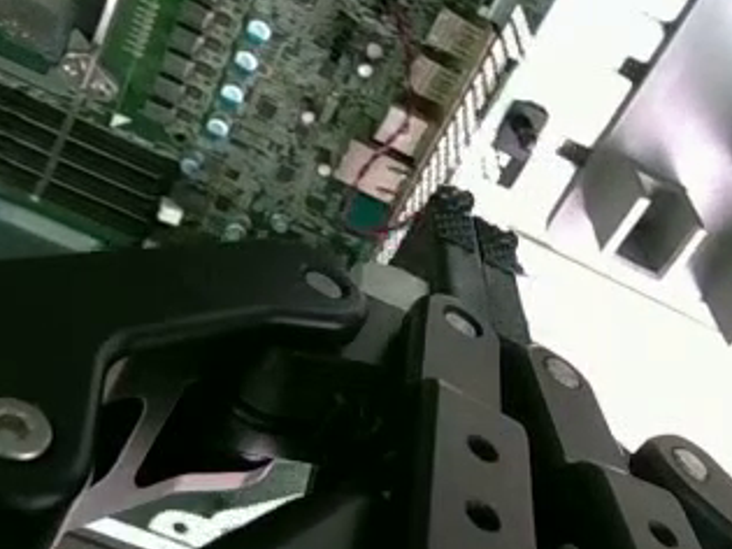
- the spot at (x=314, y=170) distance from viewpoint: 36.8 cm.
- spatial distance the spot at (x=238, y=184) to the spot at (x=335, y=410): 27.3 cm.
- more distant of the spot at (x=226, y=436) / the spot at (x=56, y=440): The spot at (x=226, y=436).
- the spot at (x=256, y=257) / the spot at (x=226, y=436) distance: 2.2 cm.
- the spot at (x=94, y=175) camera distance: 36.9 cm.
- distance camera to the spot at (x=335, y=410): 10.9 cm.
